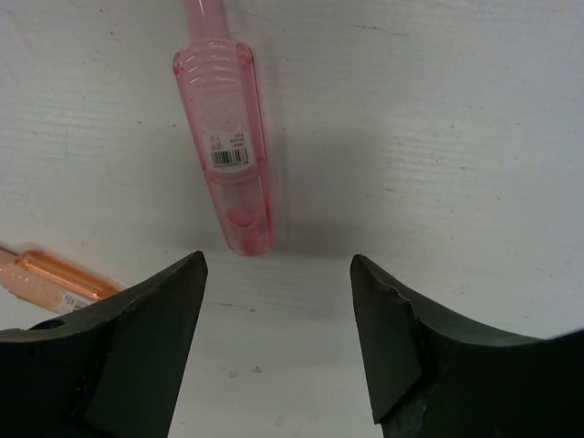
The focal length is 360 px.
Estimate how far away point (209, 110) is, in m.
0.12
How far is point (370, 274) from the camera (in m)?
0.12
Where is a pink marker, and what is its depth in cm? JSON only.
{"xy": [213, 68], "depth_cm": 11.9}
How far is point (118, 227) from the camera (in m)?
0.17
